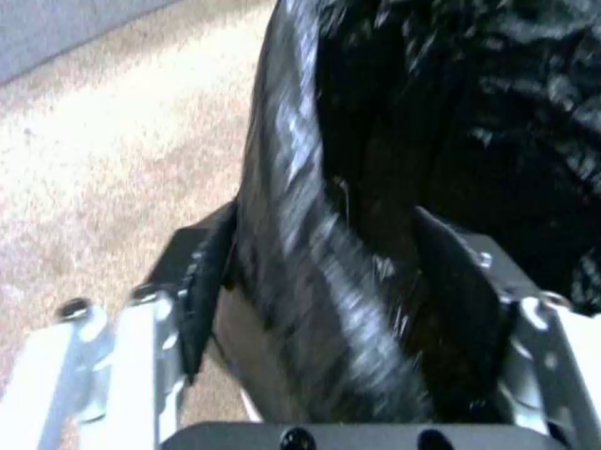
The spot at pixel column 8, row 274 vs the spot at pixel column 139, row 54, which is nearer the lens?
The spot at pixel column 8, row 274 is nearer.
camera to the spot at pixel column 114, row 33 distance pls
Roughly 37.3 cm.
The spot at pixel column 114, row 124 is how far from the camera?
34.7 cm or so.
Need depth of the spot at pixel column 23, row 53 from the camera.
That's 29.7 cm.
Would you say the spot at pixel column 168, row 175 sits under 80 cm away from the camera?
yes
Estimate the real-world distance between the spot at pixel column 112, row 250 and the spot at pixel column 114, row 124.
About 11.4 cm.
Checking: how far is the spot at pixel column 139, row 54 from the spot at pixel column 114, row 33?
approx 3.3 cm
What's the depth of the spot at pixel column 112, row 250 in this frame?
Somewhere near 31.2 cm.
